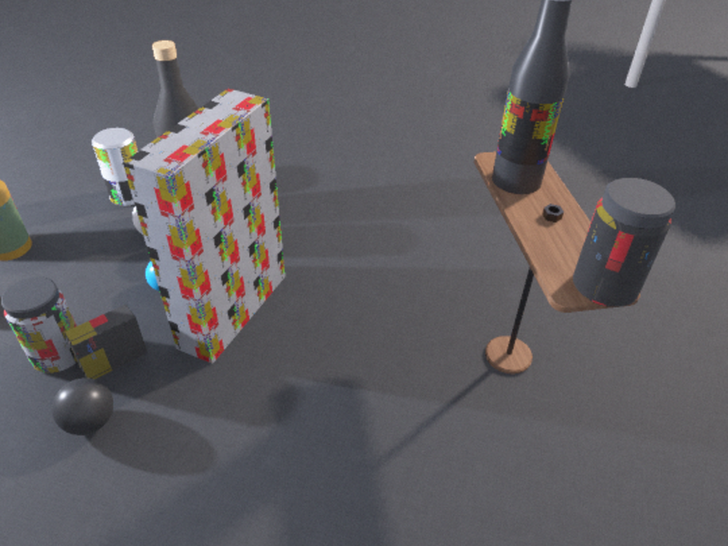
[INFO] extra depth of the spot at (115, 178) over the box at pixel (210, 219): 322 mm
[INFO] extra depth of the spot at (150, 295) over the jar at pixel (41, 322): 173 mm
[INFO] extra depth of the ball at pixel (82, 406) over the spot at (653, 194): 184 mm
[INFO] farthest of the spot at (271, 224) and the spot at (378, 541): the spot at (271, 224)
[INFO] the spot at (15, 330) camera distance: 760 mm
